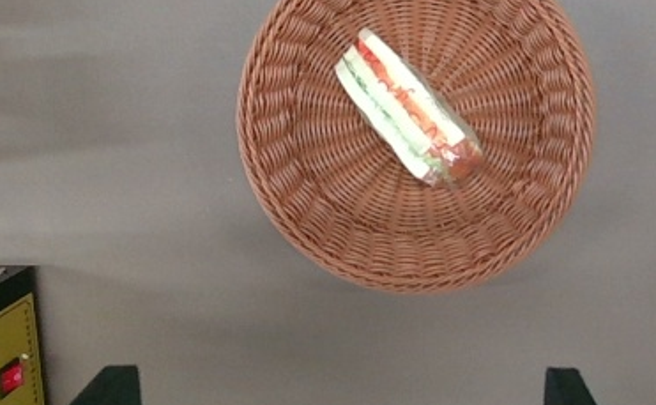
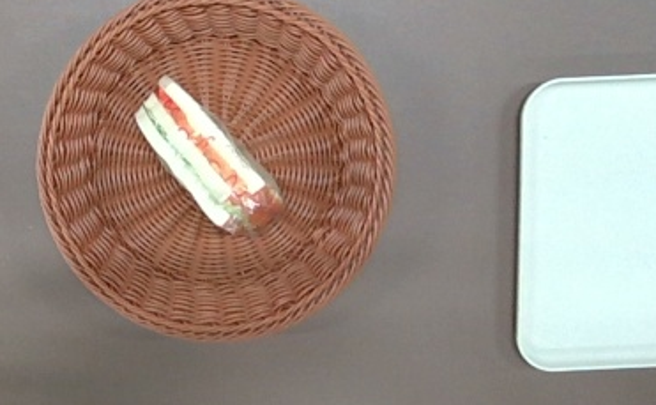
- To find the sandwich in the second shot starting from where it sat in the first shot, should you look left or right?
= left
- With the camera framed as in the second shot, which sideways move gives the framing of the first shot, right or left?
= left
